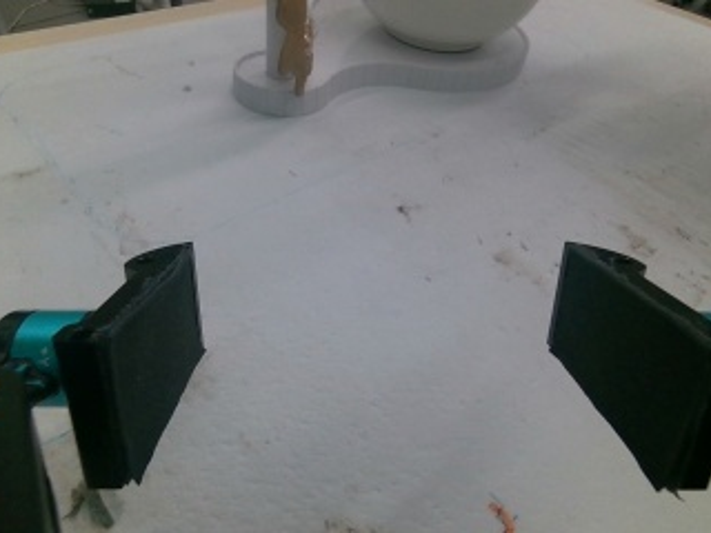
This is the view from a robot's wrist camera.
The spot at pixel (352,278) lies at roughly 20.0 centimetres from the camera.
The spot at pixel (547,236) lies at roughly 23.7 centimetres from the camera.
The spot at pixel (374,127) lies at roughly 28.5 centimetres from the camera.
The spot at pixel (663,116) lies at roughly 35.2 centimetres from the camera.
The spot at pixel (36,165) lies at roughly 22.1 centimetres from the camera.
